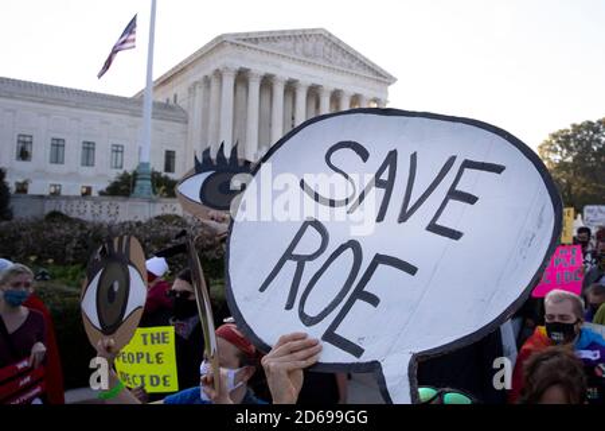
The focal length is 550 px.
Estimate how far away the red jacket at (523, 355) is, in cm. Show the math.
Opposite edges: (547, 335), (509, 398)
True size ≈ 36.9 cm
Size in the image = √((547 - 509)² + (398 - 335)²) = 74 px
Depth = focal length × true size / size in the image = 550 × 36.9 / 74 = 274.3 cm
